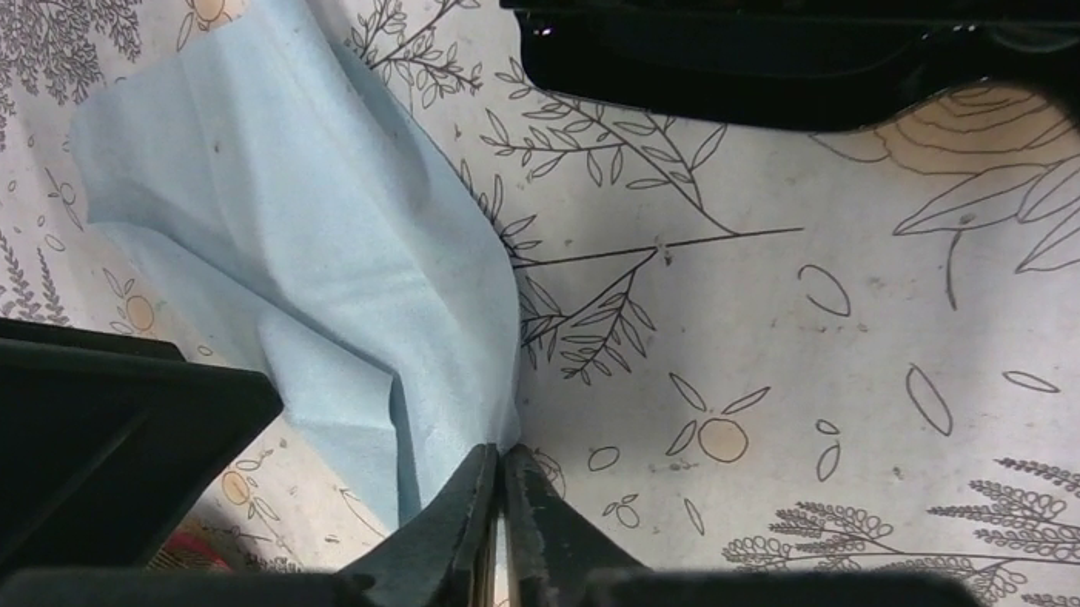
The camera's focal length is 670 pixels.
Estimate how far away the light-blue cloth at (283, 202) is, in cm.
16.8
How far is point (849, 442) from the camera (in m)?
0.12
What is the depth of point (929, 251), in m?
0.10
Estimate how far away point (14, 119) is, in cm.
20.1
